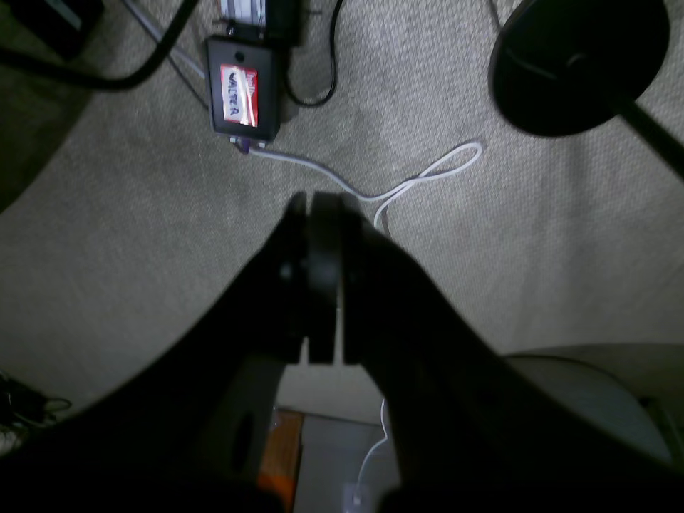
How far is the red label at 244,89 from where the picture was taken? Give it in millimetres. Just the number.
530
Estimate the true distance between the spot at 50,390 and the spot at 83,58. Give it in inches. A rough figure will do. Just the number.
55
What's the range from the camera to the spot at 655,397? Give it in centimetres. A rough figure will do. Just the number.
110
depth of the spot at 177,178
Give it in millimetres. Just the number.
755
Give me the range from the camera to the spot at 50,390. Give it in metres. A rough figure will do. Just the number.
1.46
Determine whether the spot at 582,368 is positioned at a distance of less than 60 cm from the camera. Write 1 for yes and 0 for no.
0
